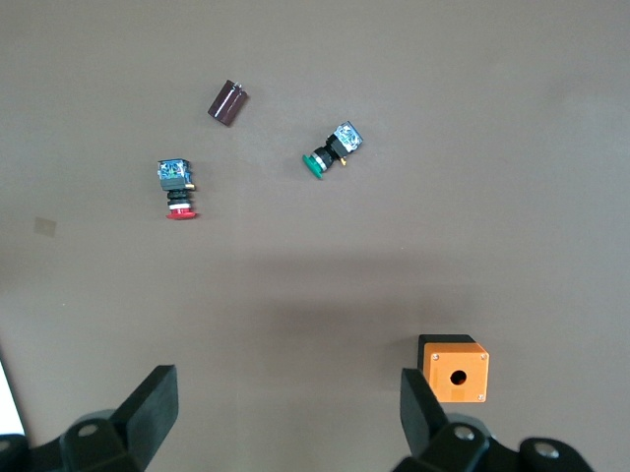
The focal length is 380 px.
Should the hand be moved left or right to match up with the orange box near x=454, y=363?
That's right.
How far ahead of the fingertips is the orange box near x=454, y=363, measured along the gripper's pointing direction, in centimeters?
About 32.0 cm, forward only.
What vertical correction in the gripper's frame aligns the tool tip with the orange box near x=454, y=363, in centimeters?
It's 14.5 cm down in the gripper's frame.
